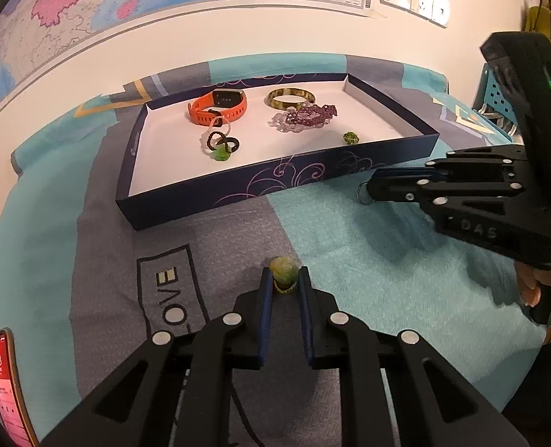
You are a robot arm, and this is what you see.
What's the distance to the surface at 290,190 from the camera position, in cm? -> 17.5 centimeters.
What's the distance to the surface at 275,356 from the camera position, in cm? -> 10.4 centimeters.
What's the distance to the surface at 310,122 from the camera position, in cm? -> 21.9 centimeters.
What's the distance to the surface at 191,118 from the camera position, in cm? -> 24.8 centimeters.
